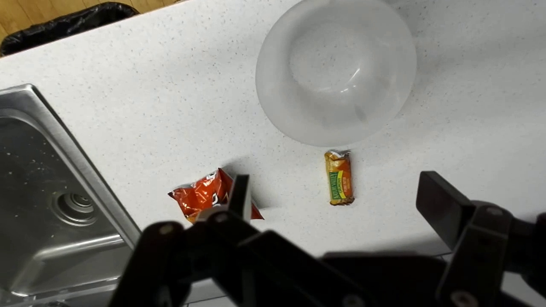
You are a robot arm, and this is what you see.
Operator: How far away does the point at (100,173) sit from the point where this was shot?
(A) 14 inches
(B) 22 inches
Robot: (B)
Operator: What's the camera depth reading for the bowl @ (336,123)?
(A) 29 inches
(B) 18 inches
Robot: (B)
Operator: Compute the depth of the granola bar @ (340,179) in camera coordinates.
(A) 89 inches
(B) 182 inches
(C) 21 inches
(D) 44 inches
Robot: (C)
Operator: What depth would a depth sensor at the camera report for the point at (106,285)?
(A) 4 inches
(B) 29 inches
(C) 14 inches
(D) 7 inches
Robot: (B)
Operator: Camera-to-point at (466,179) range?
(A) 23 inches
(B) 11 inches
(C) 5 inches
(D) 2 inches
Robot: (A)
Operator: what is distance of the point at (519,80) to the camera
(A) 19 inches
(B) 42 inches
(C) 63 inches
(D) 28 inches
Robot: (A)
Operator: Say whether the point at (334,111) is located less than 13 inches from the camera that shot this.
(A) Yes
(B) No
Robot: (B)
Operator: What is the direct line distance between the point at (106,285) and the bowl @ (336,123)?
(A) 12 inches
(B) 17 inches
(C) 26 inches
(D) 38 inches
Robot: (C)
